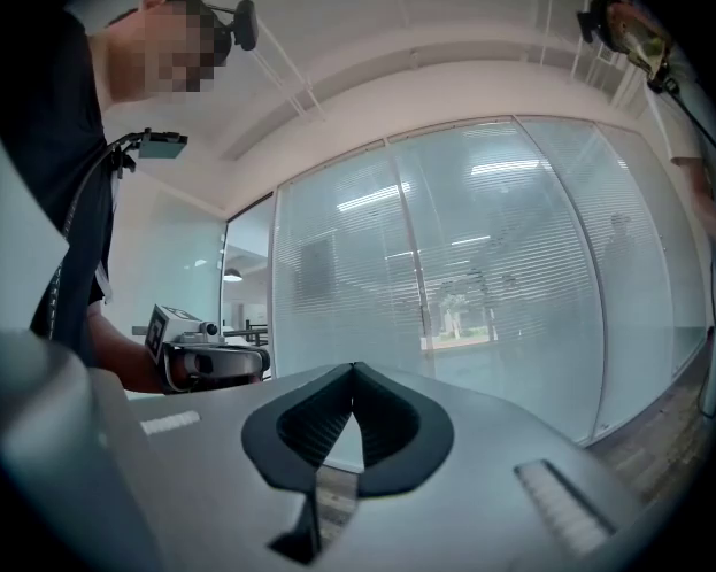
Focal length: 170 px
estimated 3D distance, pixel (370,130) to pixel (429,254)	108.6 cm.
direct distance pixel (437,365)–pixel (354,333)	47.2 cm.
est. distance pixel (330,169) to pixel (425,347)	139.7 cm.
